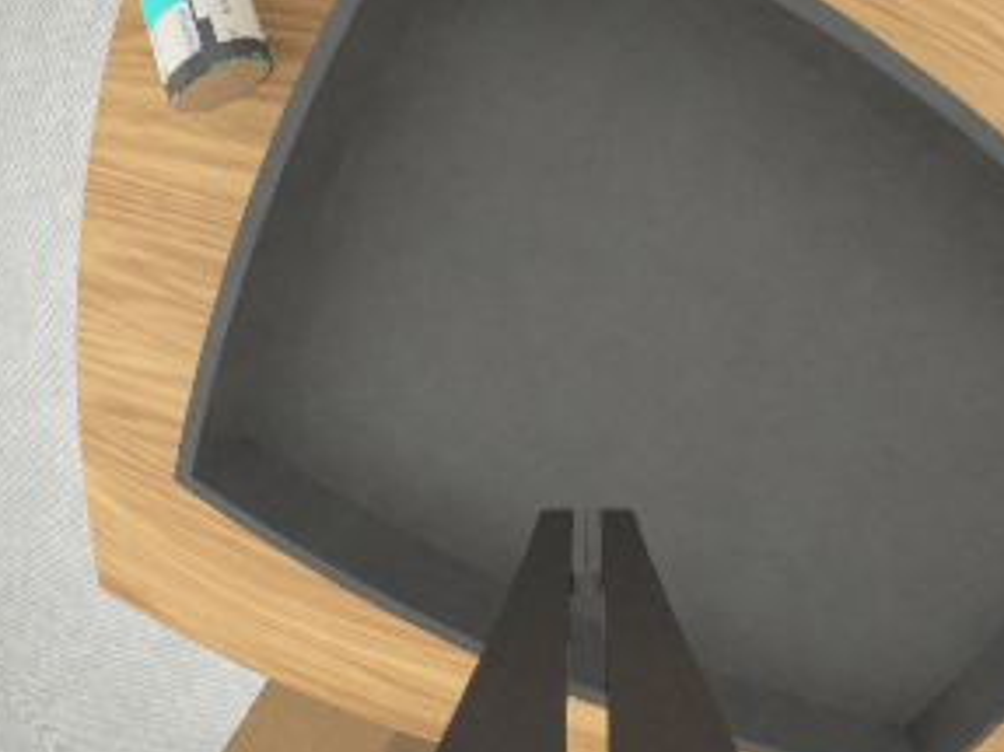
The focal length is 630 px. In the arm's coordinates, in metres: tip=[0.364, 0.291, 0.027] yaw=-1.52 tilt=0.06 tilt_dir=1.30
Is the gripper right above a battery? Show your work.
Battery: pixel (197, 5)
Where the gripper would land: (599, 410)
Error right in the picture ~ -0.108 m
Error up in the picture ~ 0.121 m
Picture right, in the arm's axes = (cos(yaw), sin(yaw)) = (cos(-1.52), sin(-1.52)) = (0.051, -0.999)
Picture up, in the arm's axes = (-sin(yaw), cos(yaw)) = (0.999, 0.051)
Move = error right * picture right + error up * picture up = -0.108 * (0.051, -0.999) + 0.121 * (0.999, 0.051) = (0.115, 0.114) m
Target = tip + move = (0.364, 0.291) + (0.115, 0.114) = (0.479, 0.405) m
Distance to move = sqrt(0.115**2 + 0.114**2) = 0.162 m
Lined up (within 0.02 m)? 0.162 >= 0.02, so no
